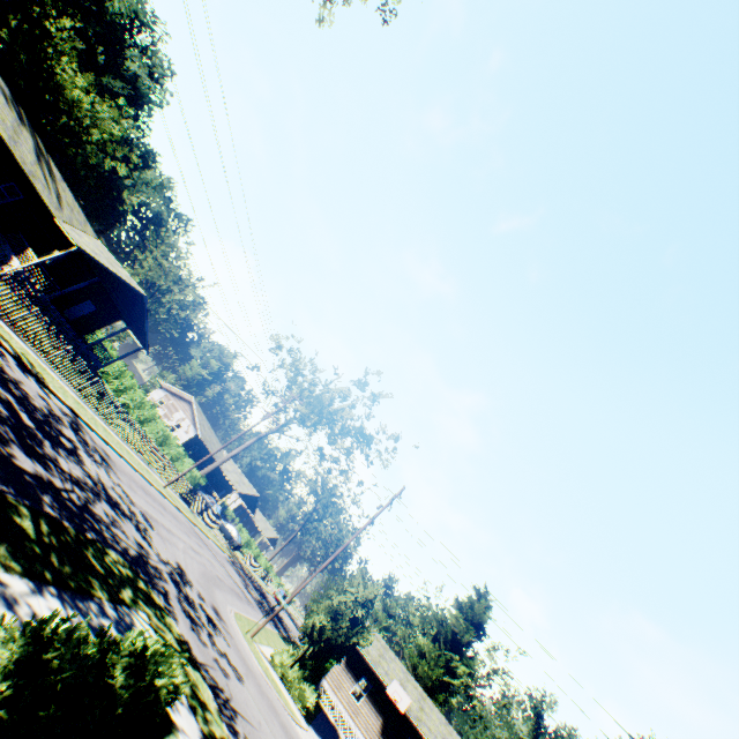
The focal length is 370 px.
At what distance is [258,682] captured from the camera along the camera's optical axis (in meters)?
15.3

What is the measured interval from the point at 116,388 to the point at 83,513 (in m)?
33.5

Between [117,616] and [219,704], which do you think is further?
[219,704]

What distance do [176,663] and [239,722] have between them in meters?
5.79

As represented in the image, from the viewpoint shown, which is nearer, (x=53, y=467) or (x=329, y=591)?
(x=53, y=467)

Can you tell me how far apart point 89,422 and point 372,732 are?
30.0m

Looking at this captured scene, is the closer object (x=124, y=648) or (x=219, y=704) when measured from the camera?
(x=124, y=648)

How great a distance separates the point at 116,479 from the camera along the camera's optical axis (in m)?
15.7

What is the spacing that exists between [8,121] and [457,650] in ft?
198

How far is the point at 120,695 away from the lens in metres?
5.21

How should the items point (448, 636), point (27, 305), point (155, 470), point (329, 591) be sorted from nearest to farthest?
point (27, 305) < point (329, 591) < point (155, 470) < point (448, 636)

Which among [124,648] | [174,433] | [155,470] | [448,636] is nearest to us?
[124,648]

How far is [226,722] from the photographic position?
9641mm

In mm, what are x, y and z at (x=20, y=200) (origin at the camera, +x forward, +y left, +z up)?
(25531, 24135, 11689)

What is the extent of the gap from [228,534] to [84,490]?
40.2m

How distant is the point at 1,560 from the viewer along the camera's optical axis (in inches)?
221

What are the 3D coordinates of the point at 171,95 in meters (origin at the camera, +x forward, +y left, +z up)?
(68.94, 36.95, 51.16)

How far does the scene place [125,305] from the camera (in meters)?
29.7

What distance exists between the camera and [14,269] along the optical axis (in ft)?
77.5

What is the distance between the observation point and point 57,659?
397cm

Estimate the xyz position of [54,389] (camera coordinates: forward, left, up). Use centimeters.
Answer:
(1566, 1333, -86)

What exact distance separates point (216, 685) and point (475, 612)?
137ft

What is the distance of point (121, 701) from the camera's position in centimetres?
514
